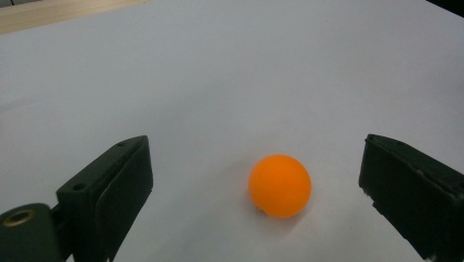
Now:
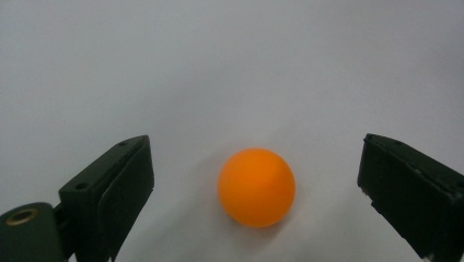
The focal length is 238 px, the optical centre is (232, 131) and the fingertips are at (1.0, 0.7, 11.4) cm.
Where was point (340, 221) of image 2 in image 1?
[348, 217]
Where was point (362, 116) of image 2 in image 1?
[368, 129]
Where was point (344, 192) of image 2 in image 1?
[352, 193]
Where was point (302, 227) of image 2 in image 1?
[316, 221]
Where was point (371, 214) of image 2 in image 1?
[375, 214]
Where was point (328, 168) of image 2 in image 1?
[338, 172]
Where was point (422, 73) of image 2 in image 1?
[423, 93]
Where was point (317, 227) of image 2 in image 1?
[329, 221]
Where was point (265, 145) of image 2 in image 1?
[284, 152]
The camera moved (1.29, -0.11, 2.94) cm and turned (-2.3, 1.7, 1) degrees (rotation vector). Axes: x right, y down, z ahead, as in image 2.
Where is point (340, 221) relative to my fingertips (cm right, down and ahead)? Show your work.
Match in image 1: (348, 217)
Lens distortion: small
Without the rotation = (348, 217) rotated by (2.3, -1.7, -1) degrees = (339, 203)
Disparity in y = 203 - 221 = -18 px
Pixels from centre = 203 - 131 = 72 px
Depth = (focal length × move down - pixels from centre × move ahead) / disparity = (238 × (-0.11) - 72 × 2.94) / (-18) = (-26.18 - 211.68) / (-18) = -237.86 / (-18) = 13.2 cm
Right of the camera = (x - centre x) × depth / focal length = (340 - 232) × 13.2 / 238 = 6.0 cm
Down from the camera = (y - centre y) × depth / focal length = (221 - 131) × 13.2 / 238 = 5.0 cm
From the fingertips = (right, down, depth) - fingertips = (6.0, 5.0, 13.2) - (1.0, 0.7, 11.4) = (5.0, 4.3, 1.8) cm
Between the fingers? no
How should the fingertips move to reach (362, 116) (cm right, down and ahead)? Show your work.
Match in image 1: (368, 129)
Lens distortion: small
Without the rotation = (368, 129) rotated by (2.3, -1.7, -1) degrees = (359, 117)
Disparity in x = 359 - 362 = -3 px, too small to triangulate
Estimated depth ≈ 18.7 cm
Right of the camera = (x - centre x) × depth / focal length = (362 - 232) × 18.7 / 238 = 10.2 cm
Down from the camera = (y - centre y) × depth / focal length = (116 - 131) × 18.7 / 238 = -1.2 cm
From the fingertips = (right, down, depth) - fingertips = (10.2, -1.2, 18.7) - (1.0, 0.7, 11.4) = (9.2, -1.9, 7.3) cm
Between the fingers? no
